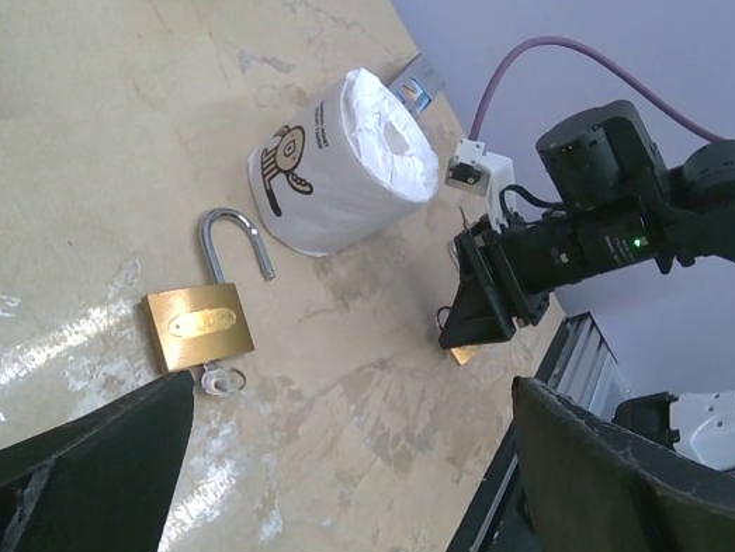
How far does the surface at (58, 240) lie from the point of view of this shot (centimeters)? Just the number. 32.6
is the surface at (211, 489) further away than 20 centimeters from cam yes
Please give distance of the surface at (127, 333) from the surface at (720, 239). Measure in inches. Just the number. 15.6
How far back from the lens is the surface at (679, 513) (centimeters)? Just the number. 6.4
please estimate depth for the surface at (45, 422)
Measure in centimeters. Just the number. 28.8
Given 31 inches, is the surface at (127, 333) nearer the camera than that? yes
